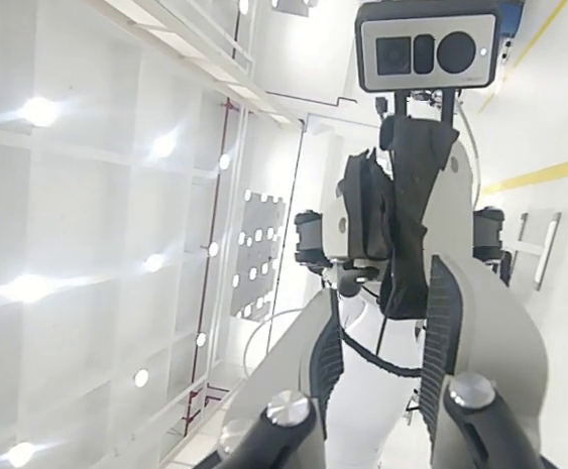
**Find which of the point at (258,66) and the point at (11,429) lies farther from the camera. Tell me briefly.**
The point at (258,66), it's more distant.

**Find which of the point at (57,225) and the point at (158,351) lies farther from the camera. Tell me briefly.**
The point at (158,351), it's more distant.

**Find which of the point at (140,362) and the point at (29,462) lies farther from the camera. Tell me briefly.**
The point at (140,362), it's more distant.

**Distance, the point at (29,462) to the point at (158,351)? Use centimetres. Tell me briefly.**
About 214 cm.

**Checking: how far is the point at (370,187) from my camera right now? Use centimetres. Tell me briefly.**
Close to 14 cm.

**Work out how far the point at (57,225) is from the point at (140,362). Use centimetres. Tell me briefly.**
Close to 236 cm.

